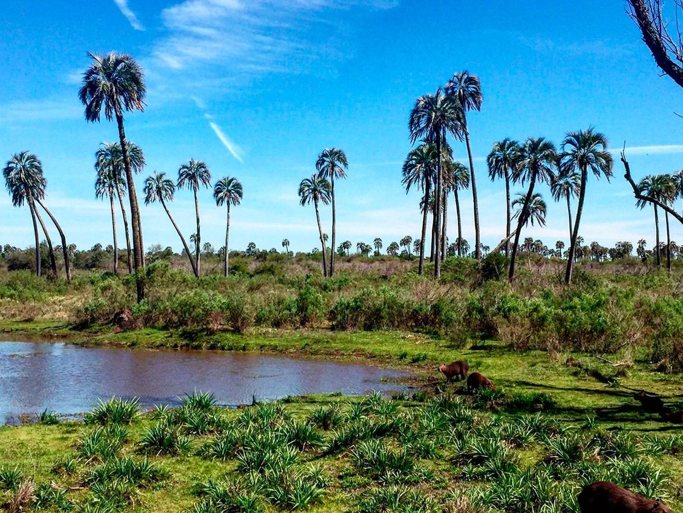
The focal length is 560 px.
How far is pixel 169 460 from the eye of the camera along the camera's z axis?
8766mm

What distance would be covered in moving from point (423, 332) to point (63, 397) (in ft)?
48.4

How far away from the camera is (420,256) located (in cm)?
4651

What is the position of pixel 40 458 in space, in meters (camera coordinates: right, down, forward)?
(-4.69, 3.13, 8.92)

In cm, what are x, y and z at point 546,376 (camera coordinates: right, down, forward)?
(576, 335, 1587)

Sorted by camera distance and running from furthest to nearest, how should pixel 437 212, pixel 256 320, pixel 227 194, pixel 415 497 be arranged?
1. pixel 227 194
2. pixel 437 212
3. pixel 256 320
4. pixel 415 497

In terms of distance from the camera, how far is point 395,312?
26.0 m

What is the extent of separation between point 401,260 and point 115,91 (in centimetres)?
4518

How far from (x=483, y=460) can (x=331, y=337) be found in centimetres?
1638

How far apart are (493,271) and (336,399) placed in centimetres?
2810

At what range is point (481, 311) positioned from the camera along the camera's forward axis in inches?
913

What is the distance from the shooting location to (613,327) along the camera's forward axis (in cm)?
1881

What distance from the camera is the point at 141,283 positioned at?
32039mm

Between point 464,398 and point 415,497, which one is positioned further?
point 464,398

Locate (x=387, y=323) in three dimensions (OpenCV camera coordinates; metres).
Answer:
(2.13, 3.06, 26.10)

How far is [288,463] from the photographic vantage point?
328 inches

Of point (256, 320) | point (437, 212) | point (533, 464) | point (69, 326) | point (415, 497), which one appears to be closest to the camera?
point (415, 497)

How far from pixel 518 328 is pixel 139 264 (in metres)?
22.9

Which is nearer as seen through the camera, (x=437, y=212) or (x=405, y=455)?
(x=405, y=455)

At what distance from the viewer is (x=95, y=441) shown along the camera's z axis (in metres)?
9.07

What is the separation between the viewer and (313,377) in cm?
1795

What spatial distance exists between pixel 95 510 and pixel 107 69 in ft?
109
